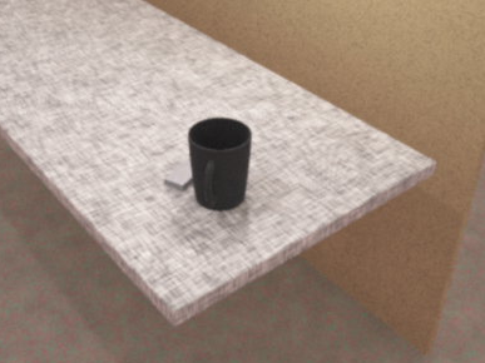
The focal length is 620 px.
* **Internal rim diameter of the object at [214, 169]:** 91 millimeters
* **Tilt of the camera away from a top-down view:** 54°
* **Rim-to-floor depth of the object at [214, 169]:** 116 millimeters
